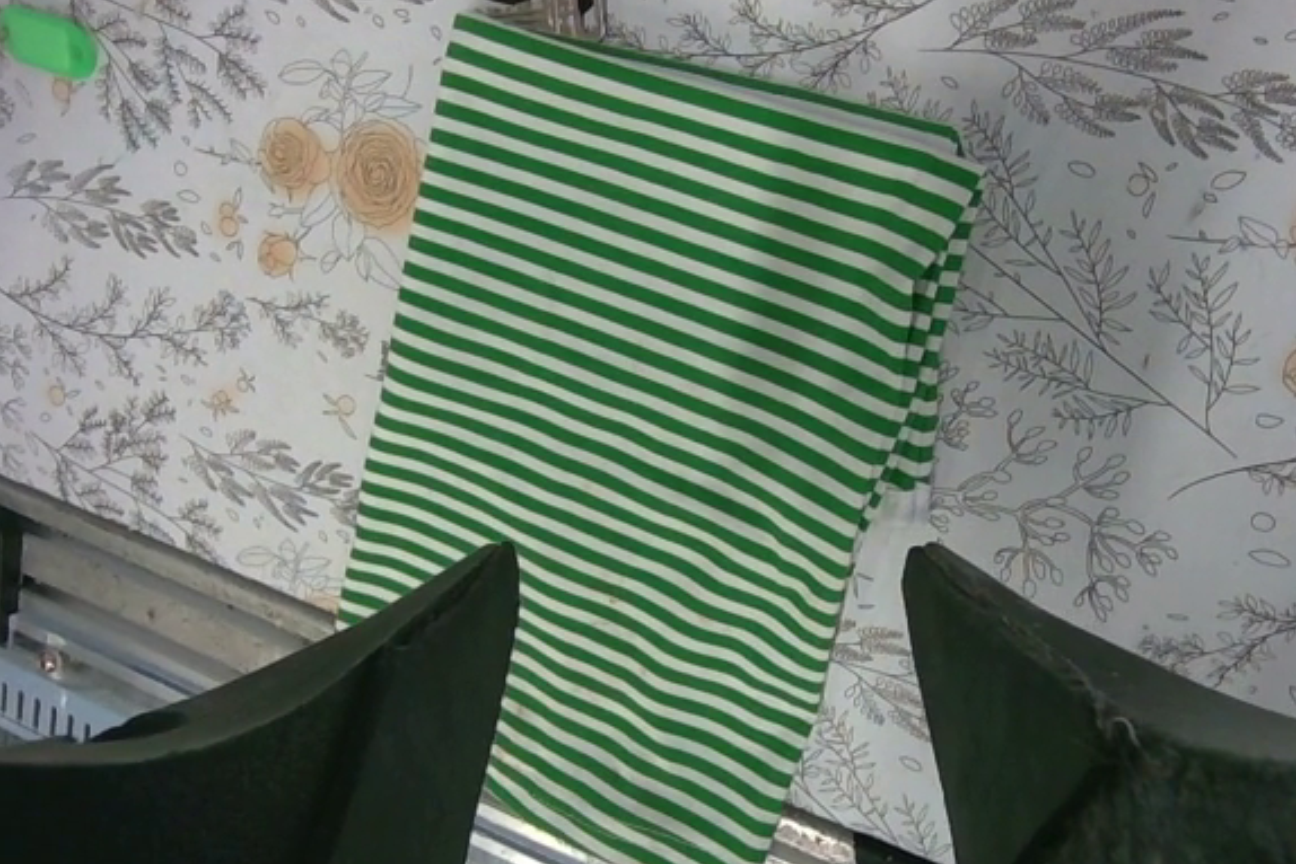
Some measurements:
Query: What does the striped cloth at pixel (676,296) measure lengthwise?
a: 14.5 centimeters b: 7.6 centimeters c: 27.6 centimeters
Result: c: 27.6 centimeters
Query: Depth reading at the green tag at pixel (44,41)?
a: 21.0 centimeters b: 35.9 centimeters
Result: b: 35.9 centimeters
